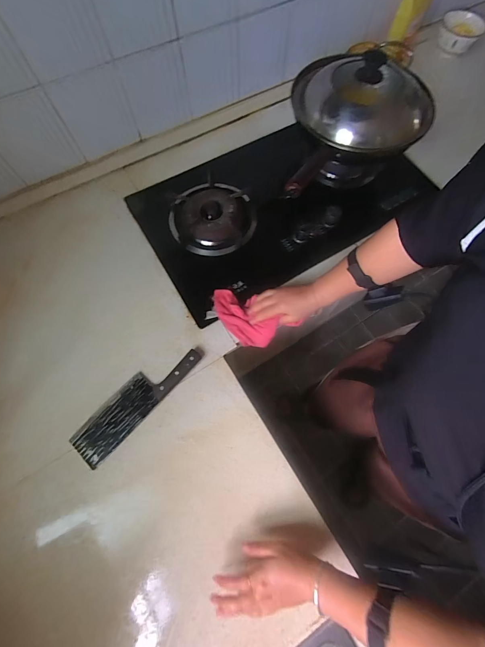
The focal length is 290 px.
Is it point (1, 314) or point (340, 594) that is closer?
point (340, 594)

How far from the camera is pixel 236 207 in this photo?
0.690 meters

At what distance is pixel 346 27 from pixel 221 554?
132.3cm

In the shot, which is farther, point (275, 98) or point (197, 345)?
point (275, 98)

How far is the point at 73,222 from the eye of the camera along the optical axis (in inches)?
28.99

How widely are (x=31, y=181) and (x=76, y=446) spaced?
0.618 meters

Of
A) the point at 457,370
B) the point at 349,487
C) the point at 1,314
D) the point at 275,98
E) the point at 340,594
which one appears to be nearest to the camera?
the point at 457,370

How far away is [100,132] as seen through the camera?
70.7 centimetres

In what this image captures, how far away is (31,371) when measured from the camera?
64.6 centimetres

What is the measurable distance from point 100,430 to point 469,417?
1.951ft

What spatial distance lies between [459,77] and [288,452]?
153.6 cm

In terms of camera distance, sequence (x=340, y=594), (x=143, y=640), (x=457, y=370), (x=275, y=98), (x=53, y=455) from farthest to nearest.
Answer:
(x=275, y=98) > (x=53, y=455) > (x=143, y=640) > (x=340, y=594) > (x=457, y=370)

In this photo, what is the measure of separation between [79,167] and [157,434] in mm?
678

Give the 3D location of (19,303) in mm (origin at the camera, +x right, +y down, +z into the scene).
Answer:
(-499, -46, 677)

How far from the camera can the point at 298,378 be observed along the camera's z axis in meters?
1.420

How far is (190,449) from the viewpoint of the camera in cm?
58.1

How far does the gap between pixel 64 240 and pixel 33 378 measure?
1.066 feet

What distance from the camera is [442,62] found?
965mm

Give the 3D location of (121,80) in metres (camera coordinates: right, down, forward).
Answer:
(-0.257, -0.522, 0.625)

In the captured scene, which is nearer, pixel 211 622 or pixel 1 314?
pixel 211 622

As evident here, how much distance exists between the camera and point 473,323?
0.219 meters

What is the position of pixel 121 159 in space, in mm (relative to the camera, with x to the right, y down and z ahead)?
(-314, -432, 771)

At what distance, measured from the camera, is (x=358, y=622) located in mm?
375
